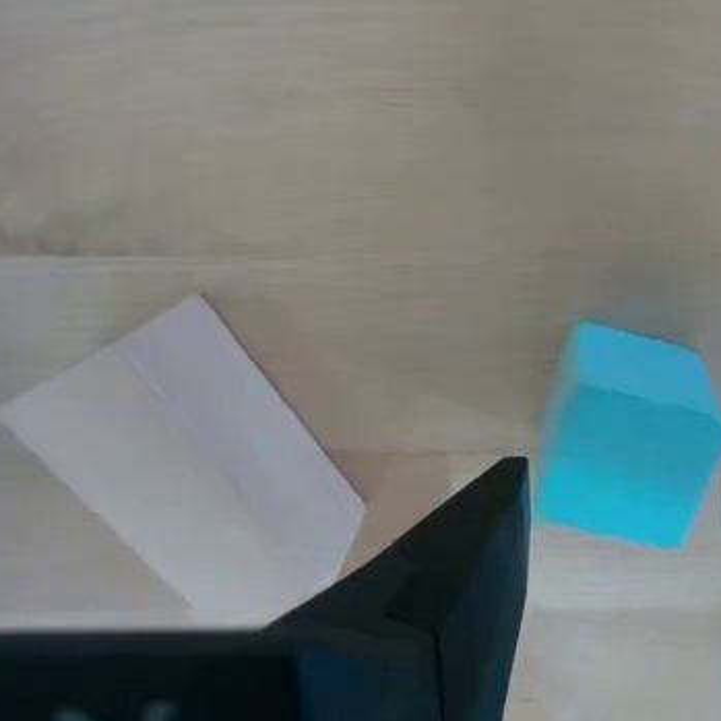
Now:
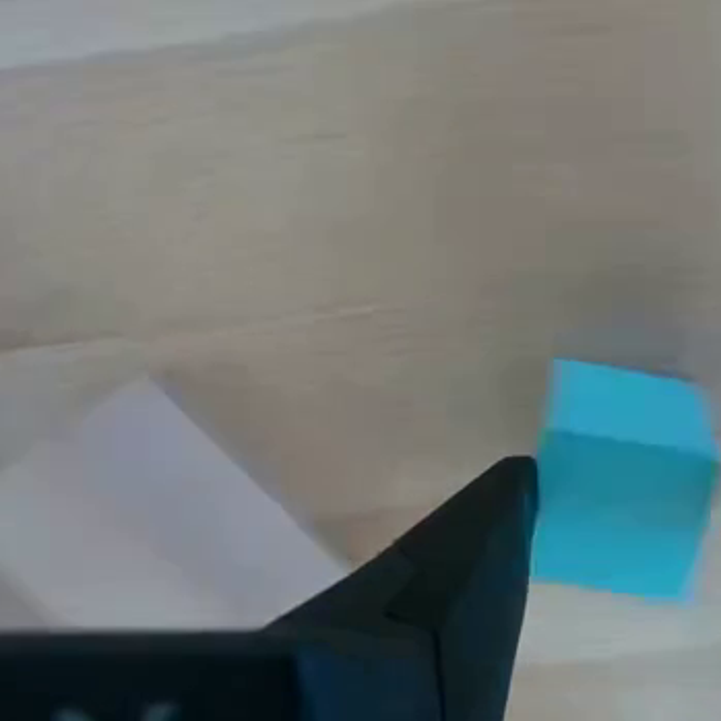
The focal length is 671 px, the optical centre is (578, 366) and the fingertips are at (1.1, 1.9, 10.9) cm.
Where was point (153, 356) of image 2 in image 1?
[202, 277]
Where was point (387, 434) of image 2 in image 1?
[415, 377]
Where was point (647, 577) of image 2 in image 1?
[647, 529]
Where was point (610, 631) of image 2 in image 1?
[609, 581]
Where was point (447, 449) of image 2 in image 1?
[467, 395]
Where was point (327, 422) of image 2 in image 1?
[361, 360]
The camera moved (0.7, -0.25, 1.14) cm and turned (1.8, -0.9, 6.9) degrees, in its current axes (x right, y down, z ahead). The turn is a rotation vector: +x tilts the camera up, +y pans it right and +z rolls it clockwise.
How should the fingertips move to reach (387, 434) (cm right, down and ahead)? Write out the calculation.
In image 1: (415, 377)
Lens distortion: small
Corrected for the turn = (415, 377) rotated by (-1.8, 0.9, -6.9) degrees = (430, 417)
Parallax in x = 430 - 387 = 43 px
Pixels from centre = 430 - 578 = -148 px
Depth = (focal length · move right - pixels from centre · move ahead) / parallax = (671 · 0.7 - (-148) · 1.14) / 43 = (469.7 - (-168.72)) / 43 = 638.42 / 43 = 14.8 cm
Right of the camera = (x - centre x) · depth / focal length = (387 - 578) · 14.8 / 671 = -4.2 cm
Down from the camera = (y - centre y) · depth / focal length = (434 - 366) · 14.8 / 671 = 1.5 cm
From the fingertips = (right, down, depth) - fingertips = (-4.2, 1.5, 14.8) - (1.1, 1.9, 10.9) = (-5.3, -0.4, 3.9) cm
Between the fingers? no
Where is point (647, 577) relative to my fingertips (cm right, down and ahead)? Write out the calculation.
In image 1: (647, 529)
Lens distortion: small
Corrected for the turn = (647, 529) rotated by (-1.8, 0.9, -6.9) degrees = (679, 542)
Parallax in y = 542 - 577 = -35 px
Pixels from centre = 542 - 366 = 176 px
Depth = (focal length · move down - pixels from centre · move ahead) / parallax = (671 · (-0.25) - 176 · 1.14) / (-35) = (-167.75 - 200.64) / (-35) = -368.39 / (-35) = 10.5 cm
Right of the camera = (x - centre x) · depth / focal length = (647 - 578) · 10.5 / 671 = 1.1 cm
Down from the camera = (y - centre y) · depth / focal length = (577 - 366) · 10.5 / 671 = 3.3 cm
From the fingertips = (right, down, depth) - fingertips = (1.1, 3.3, 10.5) - (1.1, 1.9, 10.9) = (0.0, 1.4, -0.4) cm
Between the fingers? maybe
